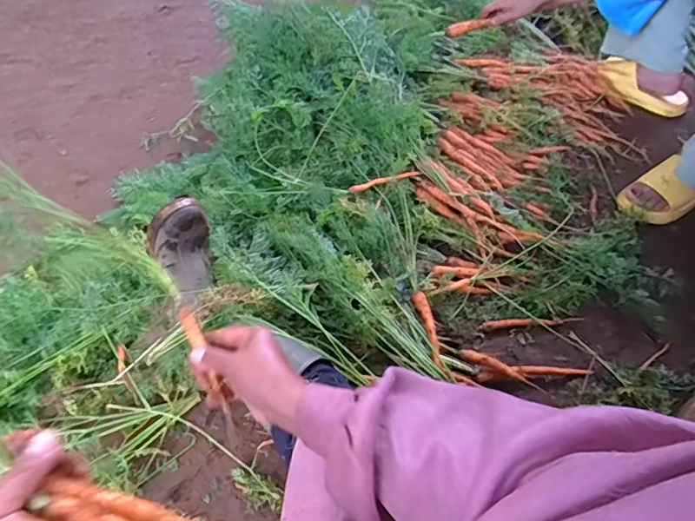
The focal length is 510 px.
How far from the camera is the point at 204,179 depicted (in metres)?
1.037

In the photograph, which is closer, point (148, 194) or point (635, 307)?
point (635, 307)

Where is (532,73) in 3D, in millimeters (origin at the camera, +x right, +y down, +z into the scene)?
(444, -450, 1223)

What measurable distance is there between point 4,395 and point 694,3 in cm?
155.6

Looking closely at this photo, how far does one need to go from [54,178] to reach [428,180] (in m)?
0.828

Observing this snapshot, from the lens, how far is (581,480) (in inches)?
11.15

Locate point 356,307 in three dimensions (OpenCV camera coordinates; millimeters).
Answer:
(15, 78, 835)

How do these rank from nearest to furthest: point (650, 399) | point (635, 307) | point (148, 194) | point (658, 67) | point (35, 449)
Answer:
point (35, 449) → point (650, 399) → point (635, 307) → point (148, 194) → point (658, 67)

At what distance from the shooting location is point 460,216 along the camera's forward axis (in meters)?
0.964

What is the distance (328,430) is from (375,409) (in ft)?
0.171

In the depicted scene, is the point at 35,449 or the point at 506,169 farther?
the point at 506,169

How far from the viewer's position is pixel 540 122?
118.4 centimetres

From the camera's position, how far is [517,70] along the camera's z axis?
1.237 m

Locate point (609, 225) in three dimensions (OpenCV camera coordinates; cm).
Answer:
(53.3, -7.2, 103.6)

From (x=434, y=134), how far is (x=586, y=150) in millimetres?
386

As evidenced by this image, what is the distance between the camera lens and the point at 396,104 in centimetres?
97.8

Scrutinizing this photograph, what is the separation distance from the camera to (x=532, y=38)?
1341mm

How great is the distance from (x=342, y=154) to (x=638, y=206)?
61.5cm

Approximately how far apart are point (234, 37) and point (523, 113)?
0.662m

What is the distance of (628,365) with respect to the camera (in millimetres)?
825

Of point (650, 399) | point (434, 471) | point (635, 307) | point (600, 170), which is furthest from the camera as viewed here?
point (600, 170)

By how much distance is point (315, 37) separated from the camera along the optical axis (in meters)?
1.042

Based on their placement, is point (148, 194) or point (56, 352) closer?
point (56, 352)
